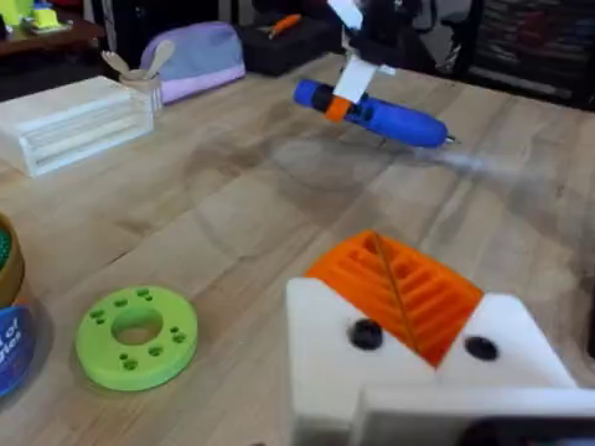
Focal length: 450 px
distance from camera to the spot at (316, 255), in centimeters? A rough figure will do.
Depth: 45 cm.

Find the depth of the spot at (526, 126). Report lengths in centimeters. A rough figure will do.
About 75 cm from the camera.

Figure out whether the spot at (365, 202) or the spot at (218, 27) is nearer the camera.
The spot at (365, 202) is closer.

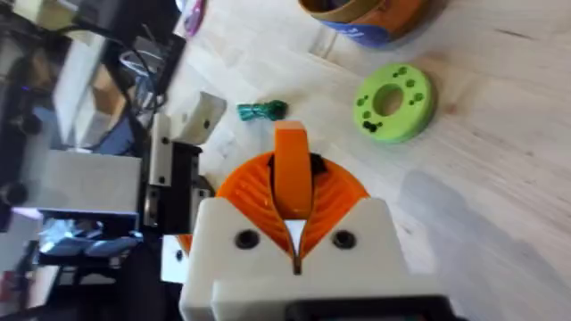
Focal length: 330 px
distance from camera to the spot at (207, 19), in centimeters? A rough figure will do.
Depth: 83 cm.

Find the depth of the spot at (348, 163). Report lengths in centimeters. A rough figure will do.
About 41 cm from the camera.

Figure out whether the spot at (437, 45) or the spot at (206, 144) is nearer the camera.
The spot at (437, 45) is closer.

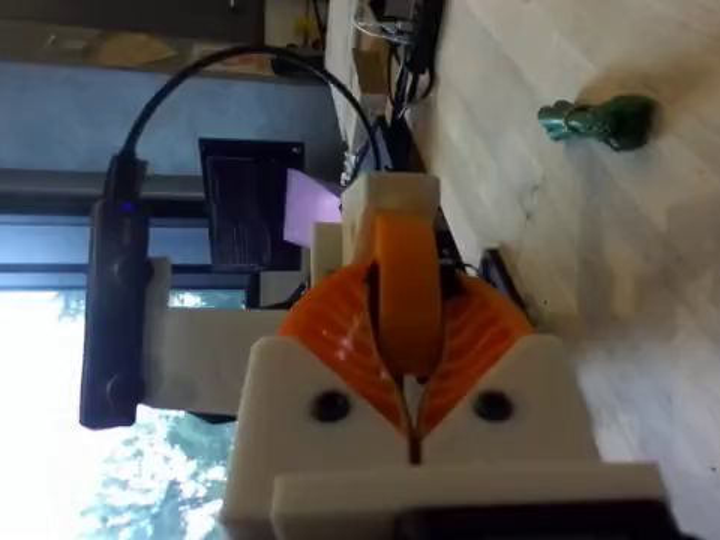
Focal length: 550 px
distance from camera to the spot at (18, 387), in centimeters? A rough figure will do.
Depth: 253 cm.

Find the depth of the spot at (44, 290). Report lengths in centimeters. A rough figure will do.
About 250 cm from the camera.

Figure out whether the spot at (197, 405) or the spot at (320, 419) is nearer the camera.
The spot at (320, 419) is closer.

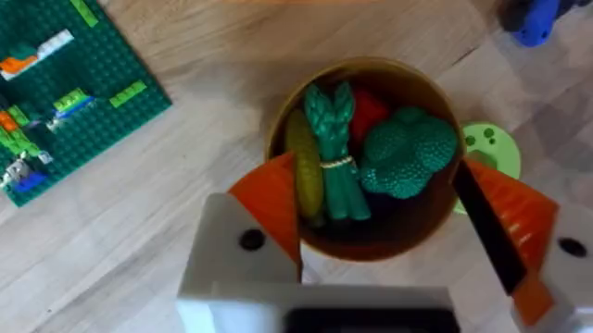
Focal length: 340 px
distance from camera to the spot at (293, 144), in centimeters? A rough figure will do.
Depth: 26 cm.

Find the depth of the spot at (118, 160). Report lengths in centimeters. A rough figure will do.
About 31 cm from the camera.

